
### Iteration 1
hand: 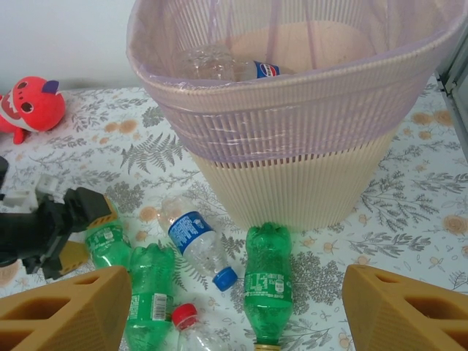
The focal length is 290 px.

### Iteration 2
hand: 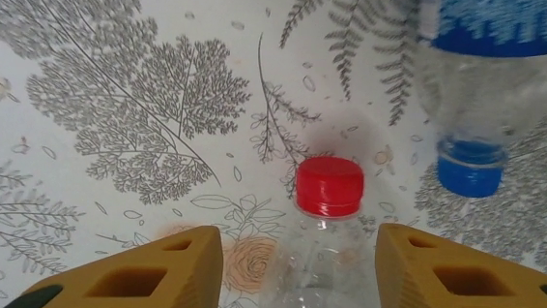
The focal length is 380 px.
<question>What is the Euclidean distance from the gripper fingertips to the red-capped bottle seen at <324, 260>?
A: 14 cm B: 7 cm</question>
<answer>A</answer>
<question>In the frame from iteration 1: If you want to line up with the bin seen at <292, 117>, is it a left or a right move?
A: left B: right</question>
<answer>B</answer>
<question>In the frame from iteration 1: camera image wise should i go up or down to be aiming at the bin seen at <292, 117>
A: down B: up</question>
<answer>B</answer>
